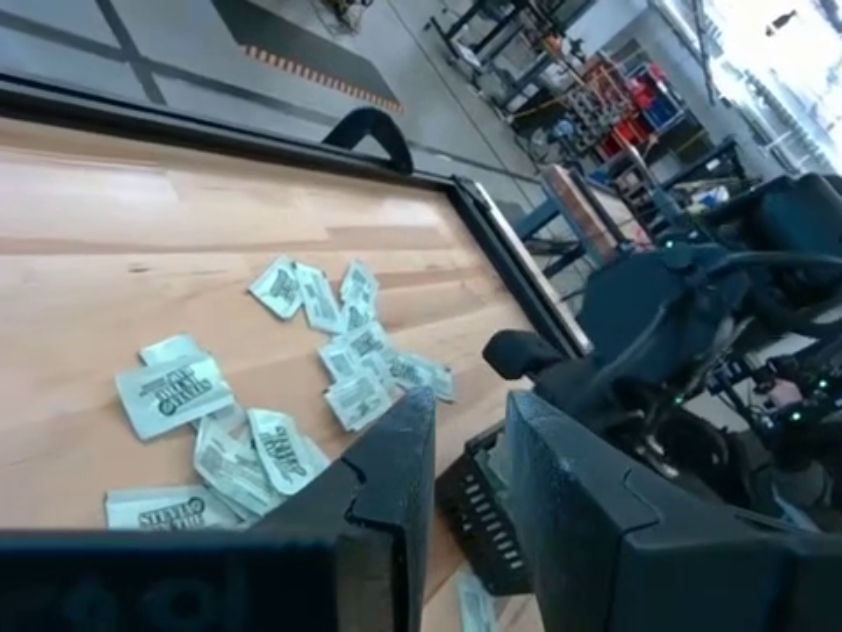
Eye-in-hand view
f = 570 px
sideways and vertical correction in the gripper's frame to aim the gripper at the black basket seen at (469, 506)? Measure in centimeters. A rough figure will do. The sideways and vertical offset from the gripper's axis to the black basket seen at (469, 506) is 2 cm to the right and 20 cm down.
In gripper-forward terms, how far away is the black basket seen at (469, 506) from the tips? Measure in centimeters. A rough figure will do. The gripper's remaining advance to be level with the black basket seen at (469, 506) is 23 cm.
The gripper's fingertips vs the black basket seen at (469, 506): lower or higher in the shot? In the shot, the gripper's fingertips appear higher than the black basket seen at (469, 506).
